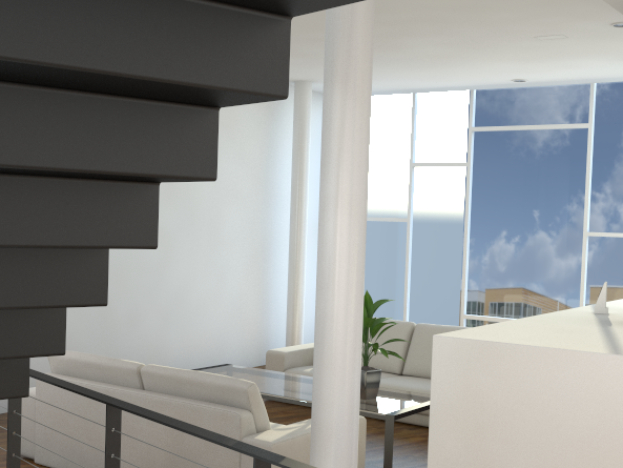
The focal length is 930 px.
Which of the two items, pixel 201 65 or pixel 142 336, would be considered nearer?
pixel 201 65

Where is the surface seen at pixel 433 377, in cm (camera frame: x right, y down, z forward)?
(44, 52, 341)

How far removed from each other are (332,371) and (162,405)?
57.4 inches

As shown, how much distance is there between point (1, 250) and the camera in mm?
2292

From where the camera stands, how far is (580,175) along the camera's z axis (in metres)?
7.61

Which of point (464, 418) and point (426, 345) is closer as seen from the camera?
point (464, 418)

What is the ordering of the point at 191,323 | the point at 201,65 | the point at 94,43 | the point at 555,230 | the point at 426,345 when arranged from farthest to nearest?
the point at 555,230
the point at 191,323
the point at 426,345
the point at 201,65
the point at 94,43

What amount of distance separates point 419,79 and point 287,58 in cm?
577

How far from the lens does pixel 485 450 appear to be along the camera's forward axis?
3302mm

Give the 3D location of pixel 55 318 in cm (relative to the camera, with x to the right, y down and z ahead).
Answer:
(-74, 24, 266)

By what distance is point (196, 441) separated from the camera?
3.93m

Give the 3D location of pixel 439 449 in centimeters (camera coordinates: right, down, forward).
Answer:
(47, 78, 340)

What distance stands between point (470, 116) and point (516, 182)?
703 mm

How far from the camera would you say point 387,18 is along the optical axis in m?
5.35

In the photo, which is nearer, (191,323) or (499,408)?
(499,408)

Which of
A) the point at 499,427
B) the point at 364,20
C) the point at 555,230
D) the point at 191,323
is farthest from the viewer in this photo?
the point at 555,230

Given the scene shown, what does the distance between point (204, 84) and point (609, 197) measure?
20.5 feet

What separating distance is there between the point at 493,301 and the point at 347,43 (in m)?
5.50

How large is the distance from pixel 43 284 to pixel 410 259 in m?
6.25

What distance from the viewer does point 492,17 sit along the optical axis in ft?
17.3

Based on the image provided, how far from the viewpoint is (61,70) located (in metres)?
1.63

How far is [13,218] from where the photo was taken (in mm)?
2054

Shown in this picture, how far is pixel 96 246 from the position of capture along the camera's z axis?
7.20 ft
